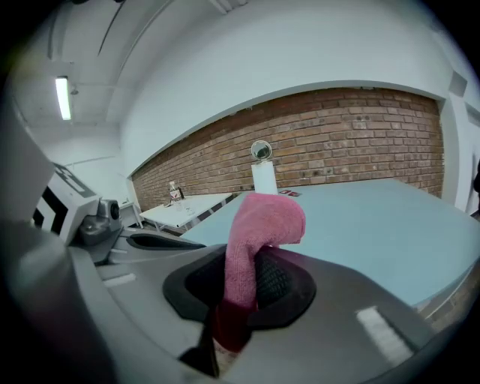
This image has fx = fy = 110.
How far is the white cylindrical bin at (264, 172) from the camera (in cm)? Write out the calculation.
True size ≈ 12.1 cm
Edge pixels: (254, 180), (274, 177)
Size in pixels = sqrt((274 - 254)^2 + (180 - 177)^2) = 20 px
Distance from the camera = focal length * true size / size in pixels = 110 * 12.1 / 20 = 66.5 cm
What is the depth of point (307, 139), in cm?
68.3
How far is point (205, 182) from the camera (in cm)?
116.5
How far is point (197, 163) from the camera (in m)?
1.15
